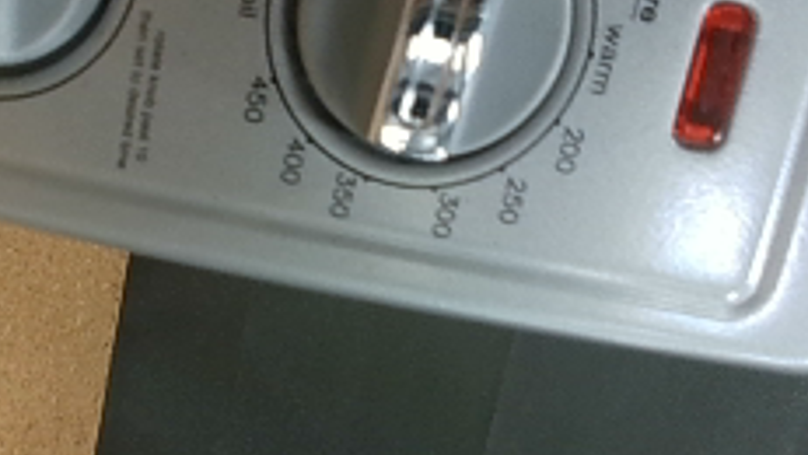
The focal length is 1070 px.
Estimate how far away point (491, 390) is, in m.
0.49
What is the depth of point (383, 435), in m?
0.51
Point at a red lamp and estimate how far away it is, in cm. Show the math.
Position in the image: (718, 75)
Edge pixels: (694, 149), (737, 1)
Apparent size = √((737 − 694)² + (149 − 1)²) = 154 px
Actual size ≈ 2.0 cm
Depth = focal length × actual size / apparent size = 1070 × 2.0 / 154 = 13.9 cm
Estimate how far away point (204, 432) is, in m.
0.54
